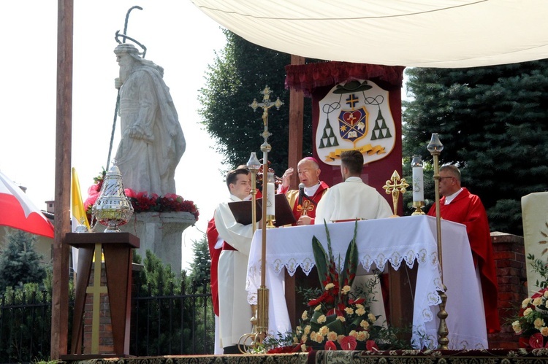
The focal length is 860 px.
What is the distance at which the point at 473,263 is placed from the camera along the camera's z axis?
22.2 ft

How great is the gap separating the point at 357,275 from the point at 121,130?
30.5 feet

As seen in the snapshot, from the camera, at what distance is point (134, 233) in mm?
13703

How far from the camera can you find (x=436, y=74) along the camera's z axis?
13.3 m

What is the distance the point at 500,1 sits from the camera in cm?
640

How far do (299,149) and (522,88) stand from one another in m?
4.30

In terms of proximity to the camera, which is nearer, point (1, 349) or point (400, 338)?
point (400, 338)

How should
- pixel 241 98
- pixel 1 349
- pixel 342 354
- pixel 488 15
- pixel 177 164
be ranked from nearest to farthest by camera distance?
pixel 342 354
pixel 488 15
pixel 1 349
pixel 177 164
pixel 241 98

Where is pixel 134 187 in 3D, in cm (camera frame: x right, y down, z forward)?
(-240, 10, 1491)

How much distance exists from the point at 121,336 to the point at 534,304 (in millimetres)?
3107

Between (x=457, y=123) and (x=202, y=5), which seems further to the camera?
(x=457, y=123)

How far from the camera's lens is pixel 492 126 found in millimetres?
12703

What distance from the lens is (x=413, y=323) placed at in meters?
6.07

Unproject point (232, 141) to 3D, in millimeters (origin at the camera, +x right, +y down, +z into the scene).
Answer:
(-1004, -977, 21000)

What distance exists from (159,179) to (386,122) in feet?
21.5

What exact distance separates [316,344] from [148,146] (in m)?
9.74

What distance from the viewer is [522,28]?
6816 mm

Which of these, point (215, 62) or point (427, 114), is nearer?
point (427, 114)

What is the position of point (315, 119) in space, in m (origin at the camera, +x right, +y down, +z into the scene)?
(0.48, -0.74, 10.12)

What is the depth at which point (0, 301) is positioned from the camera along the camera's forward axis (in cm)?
1180

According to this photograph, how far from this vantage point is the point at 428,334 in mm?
6043

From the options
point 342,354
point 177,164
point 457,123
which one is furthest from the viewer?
point 177,164

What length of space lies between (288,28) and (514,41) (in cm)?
186
